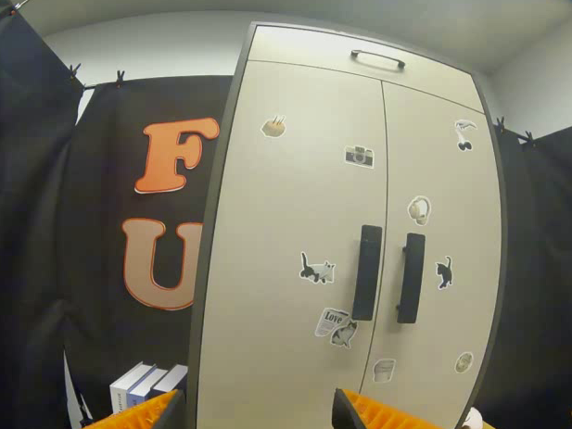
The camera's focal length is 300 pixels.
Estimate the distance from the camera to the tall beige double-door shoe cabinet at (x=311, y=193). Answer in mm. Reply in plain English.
The image puts the tall beige double-door shoe cabinet at (x=311, y=193) at a depth of 439 millimeters.

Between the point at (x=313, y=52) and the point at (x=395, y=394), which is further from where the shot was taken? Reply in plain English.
Looking at the point at (x=395, y=394) and the point at (x=313, y=52), the one further back is the point at (x=313, y=52).

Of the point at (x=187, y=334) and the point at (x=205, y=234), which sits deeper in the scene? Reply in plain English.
Comparing how far the point at (x=187, y=334) and the point at (x=205, y=234) are from the camera, the farther is the point at (x=187, y=334).

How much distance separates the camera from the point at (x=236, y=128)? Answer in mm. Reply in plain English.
In camera coordinates, the point at (x=236, y=128) has a depth of 450 millimeters.

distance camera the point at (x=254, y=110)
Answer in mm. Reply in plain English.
From where the picture was taken, the point at (x=254, y=110) is about 462 millimeters away.

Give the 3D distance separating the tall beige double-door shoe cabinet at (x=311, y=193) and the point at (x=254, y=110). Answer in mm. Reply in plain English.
The tall beige double-door shoe cabinet at (x=311, y=193) and the point at (x=254, y=110) are 182 millimeters apart.

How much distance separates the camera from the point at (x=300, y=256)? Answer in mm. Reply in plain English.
The point at (x=300, y=256) has a depth from the camera of 418 millimeters.

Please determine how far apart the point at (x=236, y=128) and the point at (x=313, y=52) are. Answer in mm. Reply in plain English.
Measured in 3D, the distance from the point at (x=236, y=128) to the point at (x=313, y=52) is 263 millimeters.

